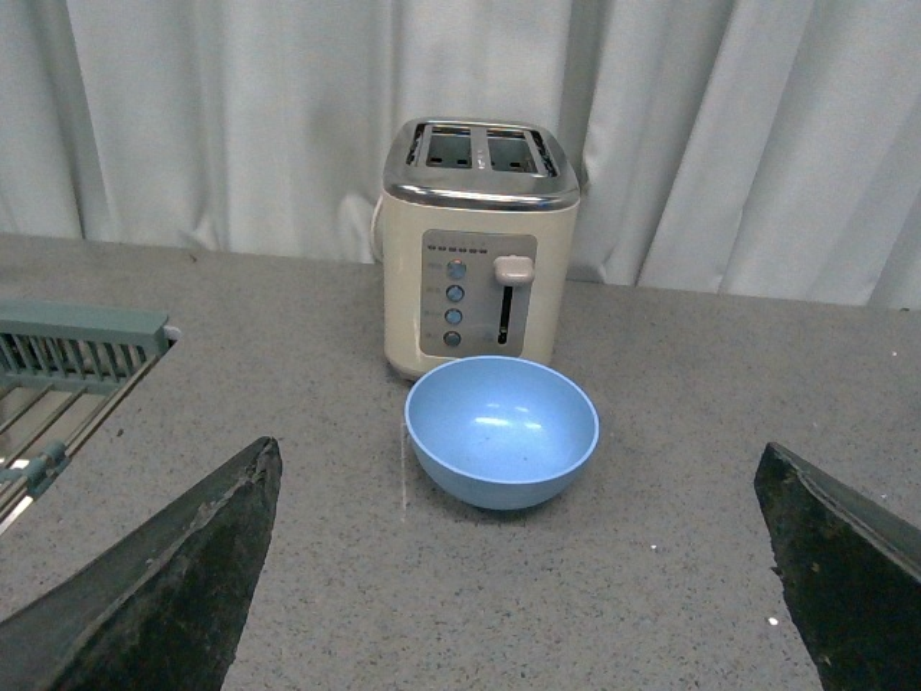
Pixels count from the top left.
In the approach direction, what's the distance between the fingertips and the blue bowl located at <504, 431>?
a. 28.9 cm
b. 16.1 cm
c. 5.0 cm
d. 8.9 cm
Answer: a. 28.9 cm
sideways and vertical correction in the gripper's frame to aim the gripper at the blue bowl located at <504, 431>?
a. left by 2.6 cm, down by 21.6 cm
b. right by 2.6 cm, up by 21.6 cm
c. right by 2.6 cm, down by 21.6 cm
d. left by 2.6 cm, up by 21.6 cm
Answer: c. right by 2.6 cm, down by 21.6 cm
